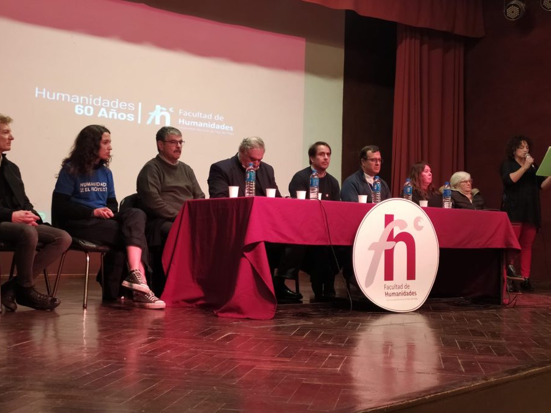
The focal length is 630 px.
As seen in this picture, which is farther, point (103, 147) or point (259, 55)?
point (259, 55)

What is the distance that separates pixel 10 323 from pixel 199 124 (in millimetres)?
3633

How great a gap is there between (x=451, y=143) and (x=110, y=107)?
424 centimetres

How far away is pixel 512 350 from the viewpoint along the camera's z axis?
9.16ft

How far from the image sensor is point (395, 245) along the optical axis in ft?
12.7

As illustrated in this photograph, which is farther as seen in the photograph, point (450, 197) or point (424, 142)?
point (424, 142)

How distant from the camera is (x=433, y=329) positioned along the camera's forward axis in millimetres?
3348

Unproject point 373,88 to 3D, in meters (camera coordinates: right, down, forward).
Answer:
(1.24, -1.50, 8.02)

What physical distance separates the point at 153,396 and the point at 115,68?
4724mm

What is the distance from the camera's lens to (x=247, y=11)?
686 cm

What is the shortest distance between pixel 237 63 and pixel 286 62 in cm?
67

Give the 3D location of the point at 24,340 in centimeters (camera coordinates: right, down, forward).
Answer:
(-108, 58, 270)

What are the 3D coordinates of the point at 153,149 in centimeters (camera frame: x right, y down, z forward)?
(-121, -57, 626)

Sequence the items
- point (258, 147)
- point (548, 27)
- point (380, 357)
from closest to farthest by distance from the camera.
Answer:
point (380, 357) < point (258, 147) < point (548, 27)

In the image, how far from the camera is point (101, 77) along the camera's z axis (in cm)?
597

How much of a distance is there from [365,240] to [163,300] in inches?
52.8

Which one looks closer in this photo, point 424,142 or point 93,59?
point 93,59

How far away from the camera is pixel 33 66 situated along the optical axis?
18.5ft

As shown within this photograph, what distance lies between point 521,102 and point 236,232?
5025 mm

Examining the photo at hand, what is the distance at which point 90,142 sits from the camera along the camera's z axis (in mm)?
4112

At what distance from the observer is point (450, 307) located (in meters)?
4.40

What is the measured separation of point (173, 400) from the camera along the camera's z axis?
1831 mm

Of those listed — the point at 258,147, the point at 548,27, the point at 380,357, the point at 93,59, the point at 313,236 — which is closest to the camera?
the point at 380,357
